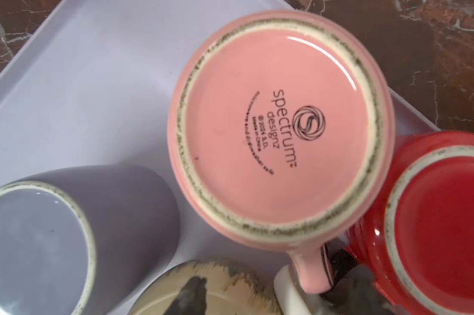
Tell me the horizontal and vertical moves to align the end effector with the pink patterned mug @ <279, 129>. The sideways and vertical offset from the gripper's axis to the pink patterned mug @ <279, 129> is 0.003 m right and 0.038 m up.
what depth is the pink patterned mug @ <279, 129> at The range from the camera to the pink patterned mug @ <279, 129> is 0.108 m.
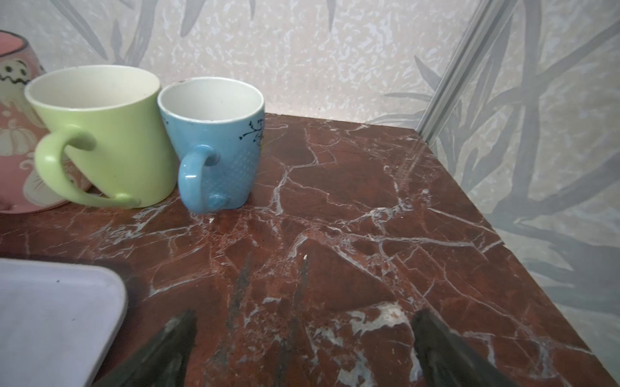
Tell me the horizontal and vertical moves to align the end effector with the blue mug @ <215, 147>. The sideways and vertical offset from the gripper's axis to the blue mug @ <215, 147> is 0.063 m left and 0.043 m up.
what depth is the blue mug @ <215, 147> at The range from the camera to the blue mug @ <215, 147> is 0.164 m.
